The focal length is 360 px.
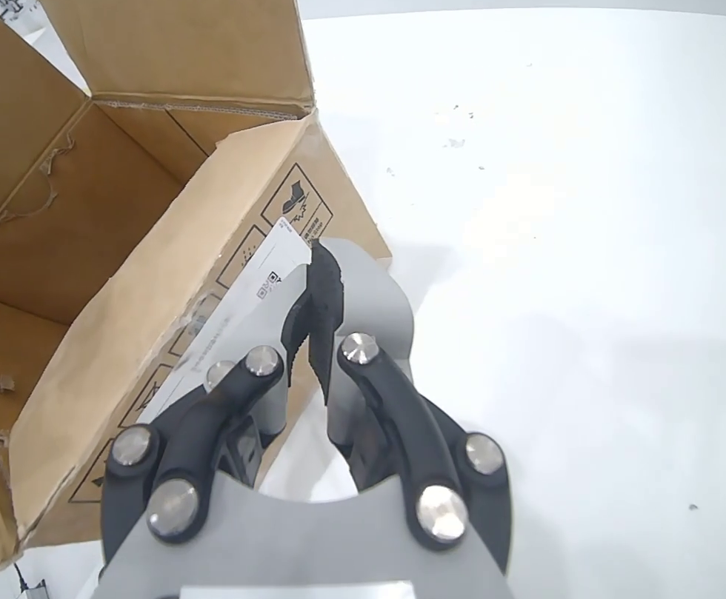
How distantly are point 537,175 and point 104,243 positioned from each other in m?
0.419

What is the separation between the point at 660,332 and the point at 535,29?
1.021 ft

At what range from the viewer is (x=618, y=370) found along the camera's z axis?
22.7cm

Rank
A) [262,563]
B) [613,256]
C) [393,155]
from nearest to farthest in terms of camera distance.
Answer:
[262,563] < [613,256] < [393,155]

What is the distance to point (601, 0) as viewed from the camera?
1.118 meters

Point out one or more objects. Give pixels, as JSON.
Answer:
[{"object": "box", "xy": [165, 24]}]

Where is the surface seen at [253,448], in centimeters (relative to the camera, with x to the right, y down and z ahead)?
(-2.6, 3.5, 8.4)

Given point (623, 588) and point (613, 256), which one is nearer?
point (623, 588)

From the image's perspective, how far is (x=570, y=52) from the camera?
0.318m

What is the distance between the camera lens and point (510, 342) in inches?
9.91

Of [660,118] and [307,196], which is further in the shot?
[660,118]

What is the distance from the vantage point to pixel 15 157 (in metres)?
0.253

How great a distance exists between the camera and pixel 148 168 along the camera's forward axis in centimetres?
33.6

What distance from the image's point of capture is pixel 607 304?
24.1cm

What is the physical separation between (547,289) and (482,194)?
0.094 meters

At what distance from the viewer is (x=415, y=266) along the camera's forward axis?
29.4cm

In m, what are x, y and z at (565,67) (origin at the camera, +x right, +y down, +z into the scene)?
(0.184, -0.208, 0.314)

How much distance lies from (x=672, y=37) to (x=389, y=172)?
269 mm
